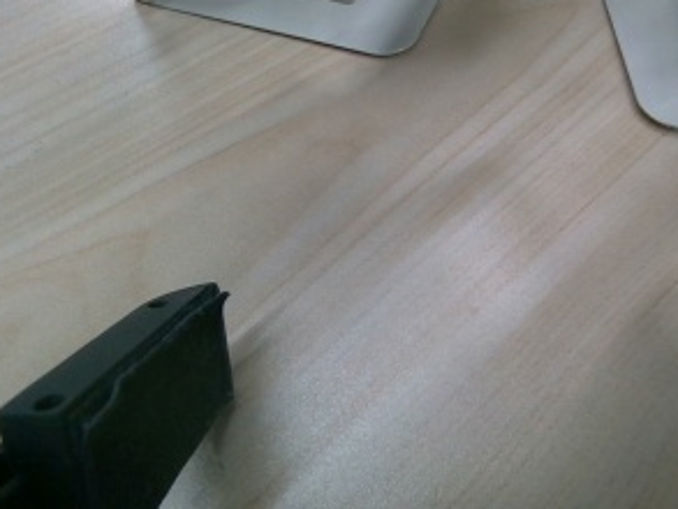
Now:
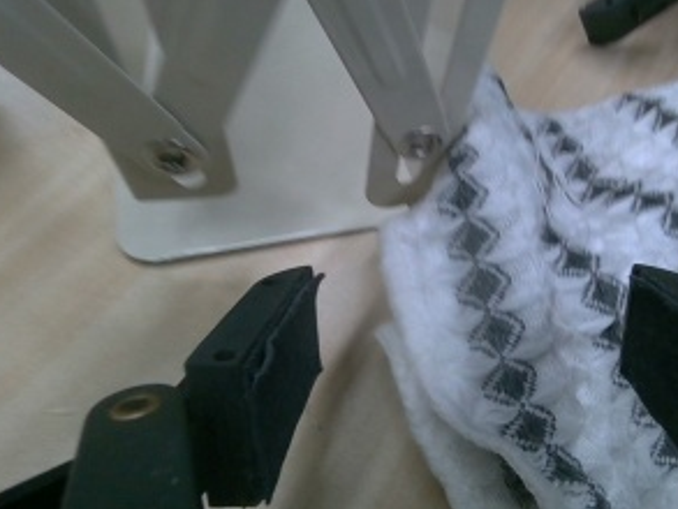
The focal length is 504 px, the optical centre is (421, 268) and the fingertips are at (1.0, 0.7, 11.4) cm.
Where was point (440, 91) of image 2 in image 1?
out of view
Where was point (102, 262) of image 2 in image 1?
[622, 121]
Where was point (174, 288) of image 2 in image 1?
out of view
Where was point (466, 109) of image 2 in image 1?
out of view
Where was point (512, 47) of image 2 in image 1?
out of view
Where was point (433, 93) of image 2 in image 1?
out of view
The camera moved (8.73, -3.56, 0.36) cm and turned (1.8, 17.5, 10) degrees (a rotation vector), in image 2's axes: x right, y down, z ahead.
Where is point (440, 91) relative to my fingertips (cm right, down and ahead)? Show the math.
Same point in image 1: out of view, so can't triangulate
Estimated depth: about 10.6 cm
Right of the camera = (x - centre x) * depth / focal length = (440 - 421) * 10.6 / 504 = 0.4 cm
Down from the camera = (y - centre y) * depth / focal length = (91 - 268) * 10.6 / 504 = -3.7 cm
Offset = (right, down, depth) - fingertips = (0.4, -3.7, 10.6) - (1.0, 0.7, 11.4) = (-0.6, -4.4, -0.8) cm
Between the fingers? no
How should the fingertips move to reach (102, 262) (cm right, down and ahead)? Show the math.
Same point in image 1: (622, 121)
Lens distortion: small
Corrected for the turn = (622, 121) rotated by (-1.8, -17.5, -10) degrees = (434, 129)
Shift in x = 434 - 102 = 332 px
Pixels from centre = 434 - 421 = 13 px
Depth = (focal length * move right - pixels from centre * move ahead) / shift = (504 * 8.73 - 13 * 0.36) / 332 = (4399.92 - 4.68) / 332 = 4395.24 / 332 = 13.2 cm
Right of the camera = (x - centre x) * depth / focal length = (102 - 421) * 13.2 / 504 = -8.4 cm
Down from the camera = (y - centre y) * depth / focal length = (262 - 268) * 13.2 / 504 = -0.2 cm
Offset = (right, down, depth) - fingertips = (-8.4, -0.2, 13.2) - (1.0, 0.7, 11.4) = (-9.4, -0.9, 1.8) cm
Between the fingers? no
